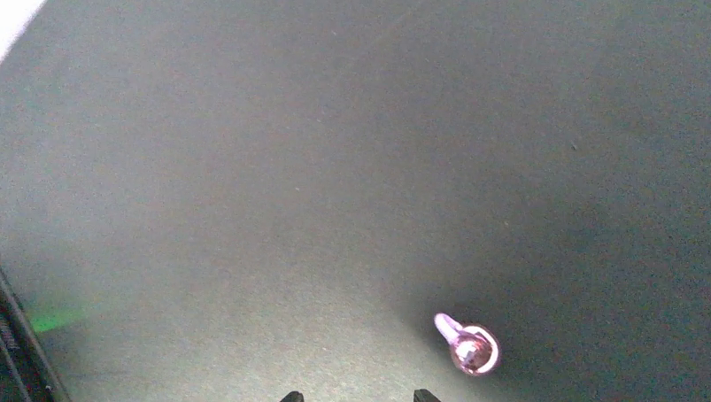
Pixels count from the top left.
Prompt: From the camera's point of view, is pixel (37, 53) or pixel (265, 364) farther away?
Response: Pixel (37, 53) is further.

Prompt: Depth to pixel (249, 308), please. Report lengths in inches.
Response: 7.6 inches, roughly.

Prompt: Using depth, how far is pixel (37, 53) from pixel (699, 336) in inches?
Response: The distance is about 18.9 inches.

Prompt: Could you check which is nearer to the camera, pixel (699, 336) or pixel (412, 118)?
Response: Pretty sure it's pixel (699, 336).

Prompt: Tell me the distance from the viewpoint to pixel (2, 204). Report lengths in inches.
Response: Approximately 11.4 inches.

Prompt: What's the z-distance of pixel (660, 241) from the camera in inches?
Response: I'd estimate 5.5 inches.

